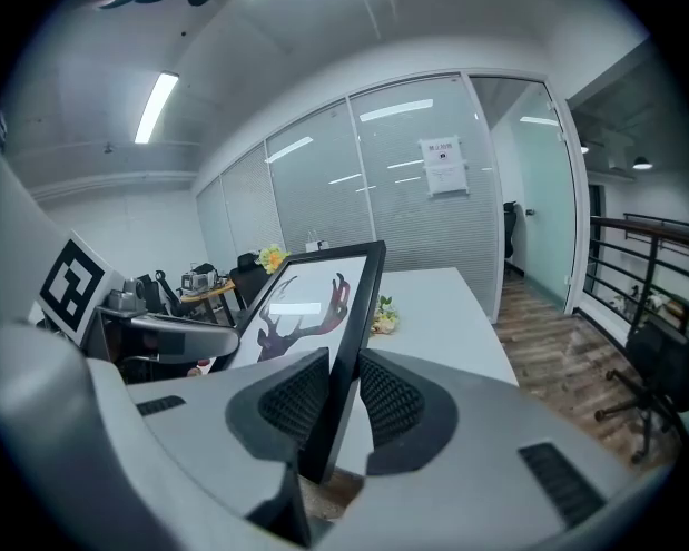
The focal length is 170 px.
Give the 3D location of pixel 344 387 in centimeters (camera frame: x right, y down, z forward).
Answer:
(0.0, 7.7, 10.3)

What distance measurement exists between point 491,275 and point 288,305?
1734mm

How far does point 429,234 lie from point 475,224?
41.5 centimetres

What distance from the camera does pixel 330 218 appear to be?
164.6cm

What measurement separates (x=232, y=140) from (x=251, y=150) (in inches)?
23.37

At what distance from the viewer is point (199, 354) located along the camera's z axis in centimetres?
10.8

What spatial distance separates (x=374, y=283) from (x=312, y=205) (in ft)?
5.741

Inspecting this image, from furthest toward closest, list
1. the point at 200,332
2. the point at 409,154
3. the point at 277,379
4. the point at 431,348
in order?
the point at 409,154, the point at 431,348, the point at 200,332, the point at 277,379

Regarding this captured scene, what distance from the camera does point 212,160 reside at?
6.946ft

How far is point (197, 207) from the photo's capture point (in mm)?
2639

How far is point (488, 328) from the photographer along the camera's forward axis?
0.385 meters

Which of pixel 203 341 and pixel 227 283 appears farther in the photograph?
pixel 227 283

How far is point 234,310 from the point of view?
2.625 meters

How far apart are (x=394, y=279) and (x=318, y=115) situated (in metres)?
1.823

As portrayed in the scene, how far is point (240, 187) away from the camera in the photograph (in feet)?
6.559

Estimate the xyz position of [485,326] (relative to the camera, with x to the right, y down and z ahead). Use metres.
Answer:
(0.412, 0.153, 0.396)

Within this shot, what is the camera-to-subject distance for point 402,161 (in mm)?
1226

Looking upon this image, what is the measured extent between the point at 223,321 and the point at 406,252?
10.058 feet

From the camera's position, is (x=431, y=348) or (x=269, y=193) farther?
(x=269, y=193)

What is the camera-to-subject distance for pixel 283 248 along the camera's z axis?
1.991 metres

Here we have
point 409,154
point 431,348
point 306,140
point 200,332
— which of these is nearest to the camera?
point 200,332

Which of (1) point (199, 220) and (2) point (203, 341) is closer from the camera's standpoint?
(2) point (203, 341)

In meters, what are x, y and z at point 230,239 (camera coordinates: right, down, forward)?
(-1.844, -0.568, 2.386)
